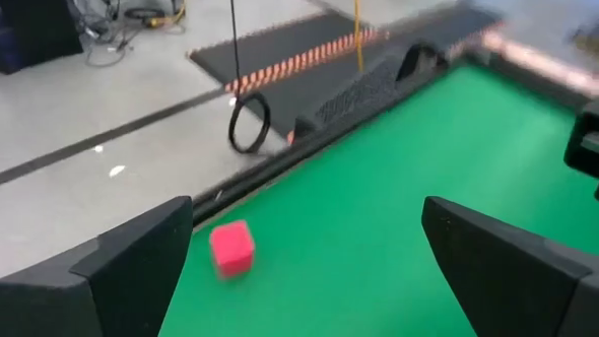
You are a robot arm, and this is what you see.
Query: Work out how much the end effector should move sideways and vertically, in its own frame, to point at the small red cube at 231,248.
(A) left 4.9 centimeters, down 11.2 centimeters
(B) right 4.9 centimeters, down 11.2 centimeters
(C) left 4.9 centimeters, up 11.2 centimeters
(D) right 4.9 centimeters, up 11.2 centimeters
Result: A
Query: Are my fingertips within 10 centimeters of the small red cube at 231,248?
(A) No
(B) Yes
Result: A
